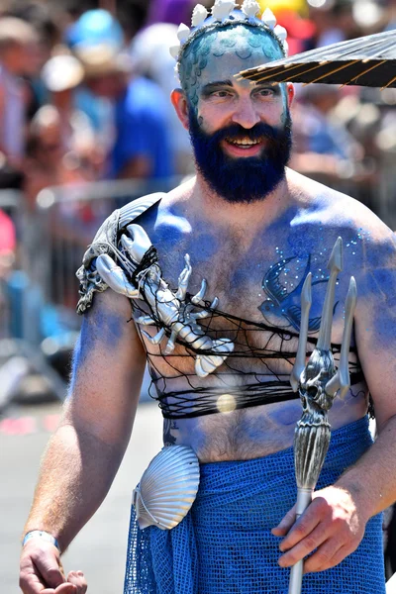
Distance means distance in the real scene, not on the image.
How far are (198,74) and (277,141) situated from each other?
34cm

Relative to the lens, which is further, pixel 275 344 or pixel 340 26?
pixel 340 26

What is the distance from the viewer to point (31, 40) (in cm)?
1584

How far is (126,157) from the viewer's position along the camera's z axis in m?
16.2

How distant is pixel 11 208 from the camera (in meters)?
15.3

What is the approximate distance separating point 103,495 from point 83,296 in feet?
2.05

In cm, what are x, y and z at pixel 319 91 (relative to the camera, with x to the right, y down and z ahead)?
(102, -173, 1912)

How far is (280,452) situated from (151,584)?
0.67 metres

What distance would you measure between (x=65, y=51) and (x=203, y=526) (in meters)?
11.4

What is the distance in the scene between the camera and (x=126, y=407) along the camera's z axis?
22.1ft

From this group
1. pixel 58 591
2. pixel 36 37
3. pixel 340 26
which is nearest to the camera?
pixel 58 591

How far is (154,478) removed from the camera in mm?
6491

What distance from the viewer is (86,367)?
673 centimetres

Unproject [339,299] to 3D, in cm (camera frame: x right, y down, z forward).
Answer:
(39, 1, 623)

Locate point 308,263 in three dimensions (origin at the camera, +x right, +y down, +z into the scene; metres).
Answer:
(0.31, -0.09, 6.35)

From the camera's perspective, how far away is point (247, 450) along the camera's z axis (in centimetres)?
630

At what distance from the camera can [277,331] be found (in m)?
6.35

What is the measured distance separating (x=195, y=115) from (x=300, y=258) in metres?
0.55

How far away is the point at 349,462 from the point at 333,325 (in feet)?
1.30

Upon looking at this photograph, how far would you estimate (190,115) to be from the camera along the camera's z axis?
21.8ft

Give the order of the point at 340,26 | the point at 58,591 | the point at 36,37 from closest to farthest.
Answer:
the point at 58,591 → the point at 36,37 → the point at 340,26

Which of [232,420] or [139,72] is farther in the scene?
[139,72]

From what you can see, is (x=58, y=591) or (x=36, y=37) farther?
(x=36, y=37)
